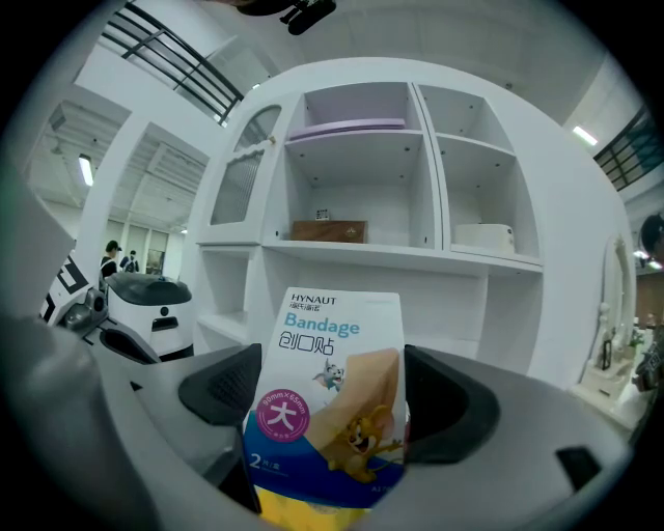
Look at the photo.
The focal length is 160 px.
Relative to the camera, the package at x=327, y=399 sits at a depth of 64 millimeters.
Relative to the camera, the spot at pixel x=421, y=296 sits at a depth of 509 millimeters.
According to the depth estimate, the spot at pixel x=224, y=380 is 48 millimeters from the camera.
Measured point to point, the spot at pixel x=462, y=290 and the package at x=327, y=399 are 614 millimeters apart.
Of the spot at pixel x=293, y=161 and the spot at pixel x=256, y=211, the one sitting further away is the spot at pixel x=293, y=161.
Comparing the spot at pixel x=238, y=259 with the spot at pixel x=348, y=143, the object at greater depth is the spot at pixel x=238, y=259.
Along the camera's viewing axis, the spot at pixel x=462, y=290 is 465 millimeters out.
